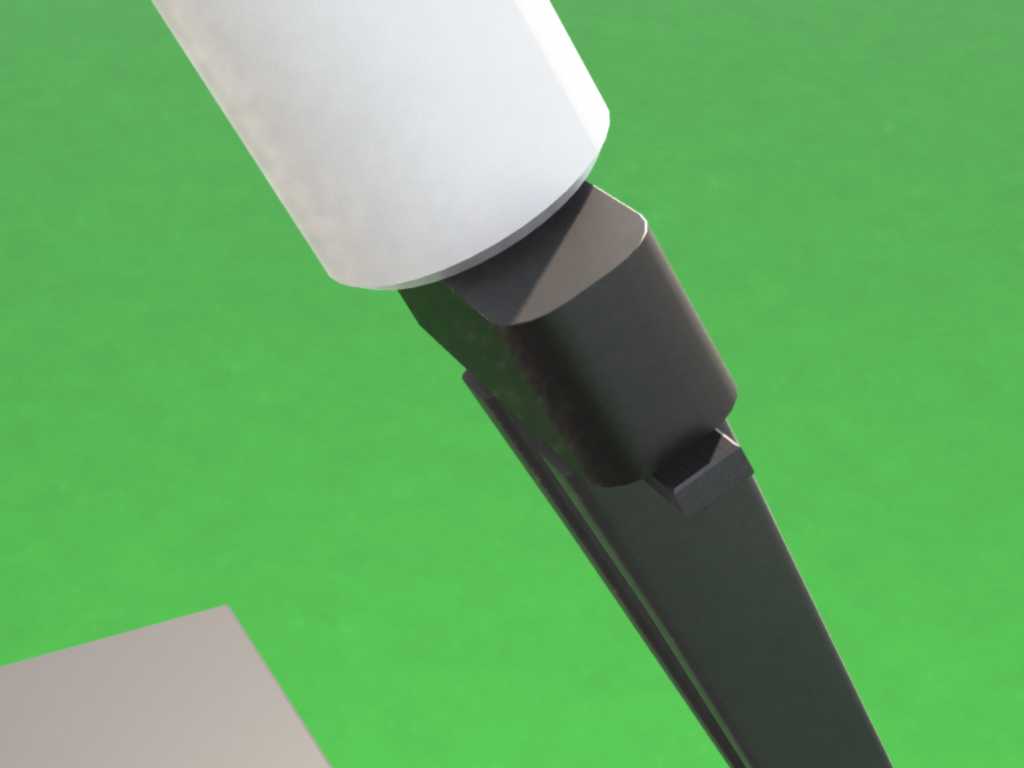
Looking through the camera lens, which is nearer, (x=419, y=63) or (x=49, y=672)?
(x=419, y=63)

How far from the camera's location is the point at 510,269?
0.319m

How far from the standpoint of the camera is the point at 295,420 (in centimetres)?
254.8

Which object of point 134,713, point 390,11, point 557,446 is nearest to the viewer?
point 390,11

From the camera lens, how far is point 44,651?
2.168 metres

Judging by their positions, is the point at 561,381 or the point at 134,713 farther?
the point at 134,713

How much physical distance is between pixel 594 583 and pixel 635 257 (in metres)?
1.993

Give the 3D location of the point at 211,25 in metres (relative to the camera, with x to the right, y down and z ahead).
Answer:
(-0.043, -0.051, 0.307)

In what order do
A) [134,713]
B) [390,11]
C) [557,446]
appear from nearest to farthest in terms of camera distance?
[390,11], [557,446], [134,713]

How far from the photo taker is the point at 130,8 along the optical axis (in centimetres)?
365.2

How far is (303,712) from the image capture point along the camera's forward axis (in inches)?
82.50

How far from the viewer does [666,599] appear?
35.6cm

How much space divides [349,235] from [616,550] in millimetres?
69

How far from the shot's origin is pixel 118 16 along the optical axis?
11.877 feet

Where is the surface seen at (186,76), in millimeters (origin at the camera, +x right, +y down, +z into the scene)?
(-514, -486, 3411)

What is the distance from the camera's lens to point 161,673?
939 mm

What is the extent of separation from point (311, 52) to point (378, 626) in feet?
6.348

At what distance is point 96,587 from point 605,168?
3.883 ft

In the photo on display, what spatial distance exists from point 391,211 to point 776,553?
0.093 meters

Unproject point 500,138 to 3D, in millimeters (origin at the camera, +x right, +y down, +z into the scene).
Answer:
(-2, -36, 316)

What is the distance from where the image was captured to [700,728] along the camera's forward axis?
6.846ft

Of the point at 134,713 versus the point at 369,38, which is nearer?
the point at 369,38

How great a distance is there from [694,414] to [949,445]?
2267 millimetres
